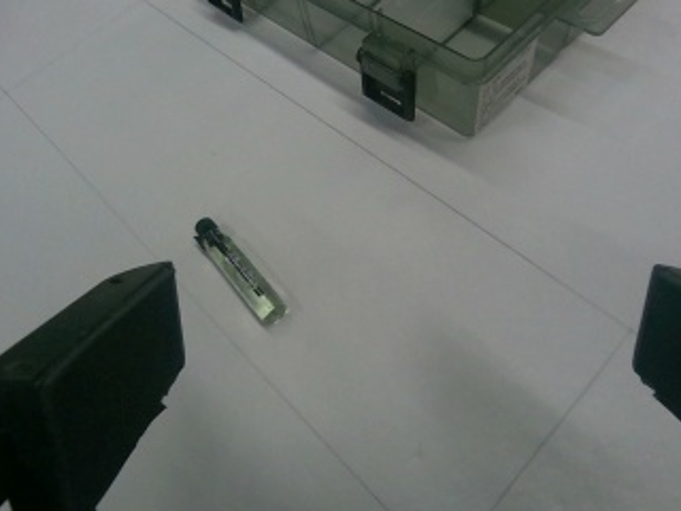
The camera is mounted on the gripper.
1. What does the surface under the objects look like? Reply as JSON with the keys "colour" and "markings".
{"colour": "white", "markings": "thin straight lines"}
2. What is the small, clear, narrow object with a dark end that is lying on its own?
It is a small vial with a dark cap.
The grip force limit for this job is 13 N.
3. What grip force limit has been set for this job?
The grip force limit is 13 N.
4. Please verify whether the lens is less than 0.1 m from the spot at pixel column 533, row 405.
no
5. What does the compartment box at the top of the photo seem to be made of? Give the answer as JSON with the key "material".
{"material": "translucent plastic"}
